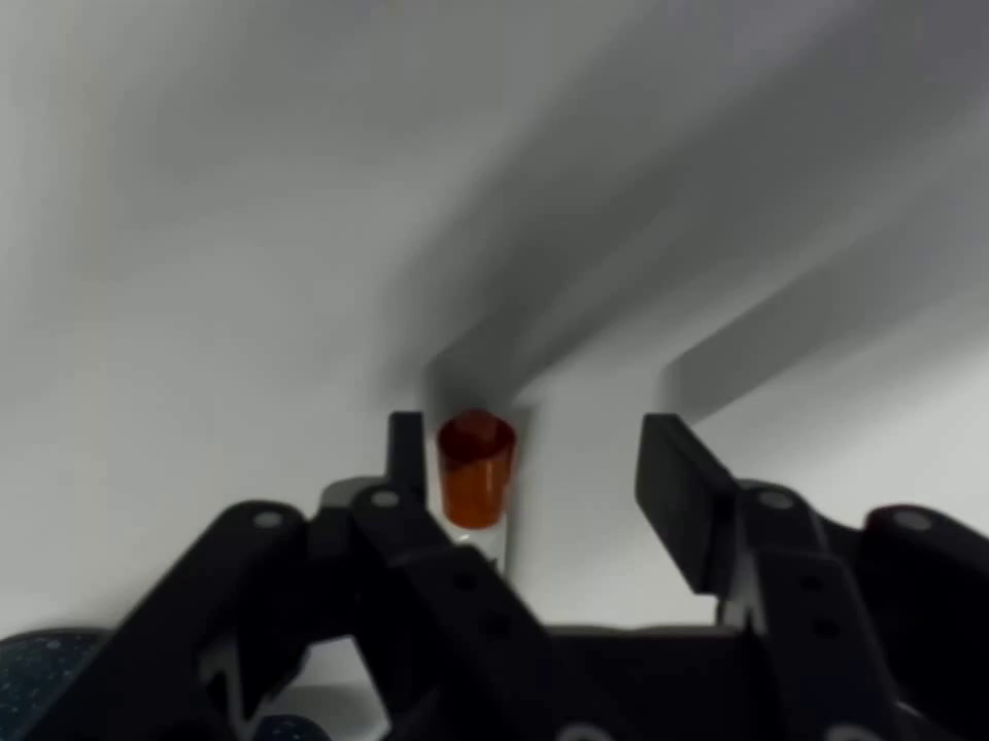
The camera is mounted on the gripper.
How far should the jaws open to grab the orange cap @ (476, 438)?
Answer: Around 1.7 cm
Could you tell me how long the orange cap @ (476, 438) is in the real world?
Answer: Around 3.0 cm
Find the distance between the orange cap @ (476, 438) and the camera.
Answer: Around 17.6 cm
